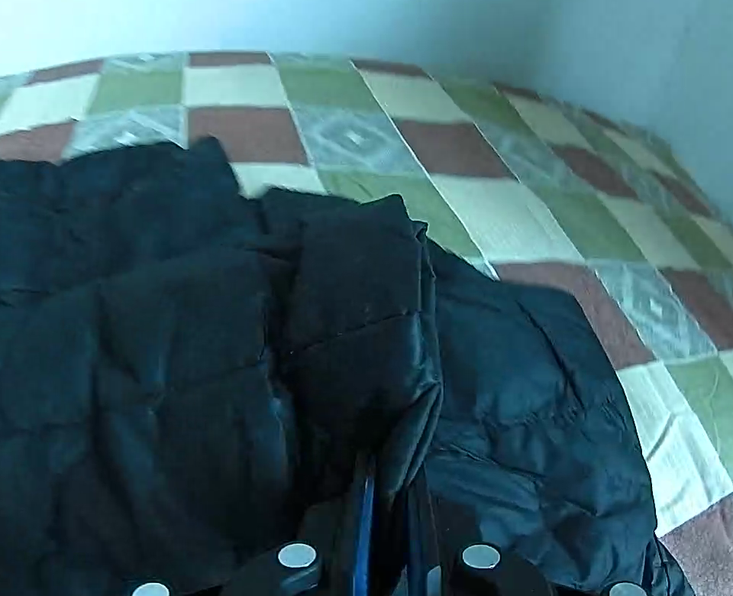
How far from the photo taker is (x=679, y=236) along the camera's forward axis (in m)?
0.453

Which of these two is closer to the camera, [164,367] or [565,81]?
[164,367]

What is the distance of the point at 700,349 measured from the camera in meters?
0.317

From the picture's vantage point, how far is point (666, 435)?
248 mm

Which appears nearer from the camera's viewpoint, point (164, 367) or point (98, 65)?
point (164, 367)

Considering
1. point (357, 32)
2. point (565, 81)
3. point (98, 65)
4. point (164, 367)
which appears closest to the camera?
point (164, 367)

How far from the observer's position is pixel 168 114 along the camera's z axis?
381 millimetres

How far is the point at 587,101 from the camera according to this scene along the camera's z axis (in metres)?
0.712

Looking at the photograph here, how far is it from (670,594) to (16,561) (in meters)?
0.290

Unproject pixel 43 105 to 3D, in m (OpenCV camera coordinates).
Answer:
(-0.328, -0.205, 0.369)

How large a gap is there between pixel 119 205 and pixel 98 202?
1.7 cm

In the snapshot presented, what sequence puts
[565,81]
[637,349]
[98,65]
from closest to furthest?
[637,349], [98,65], [565,81]

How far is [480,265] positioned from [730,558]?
25.9 cm

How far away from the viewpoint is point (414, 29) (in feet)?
1.845

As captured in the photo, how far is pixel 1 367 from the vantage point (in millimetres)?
161

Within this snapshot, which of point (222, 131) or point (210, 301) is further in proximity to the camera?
point (222, 131)

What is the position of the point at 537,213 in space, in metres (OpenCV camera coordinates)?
(0.147, -0.076, 0.388)

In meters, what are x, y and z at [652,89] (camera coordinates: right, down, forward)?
(0.532, -0.419, 0.721)

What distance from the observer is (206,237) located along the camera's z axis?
24.3 centimetres

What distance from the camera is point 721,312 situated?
369mm

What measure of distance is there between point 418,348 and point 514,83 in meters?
0.680

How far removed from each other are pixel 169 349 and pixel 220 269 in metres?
0.043

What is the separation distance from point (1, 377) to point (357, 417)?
163 mm
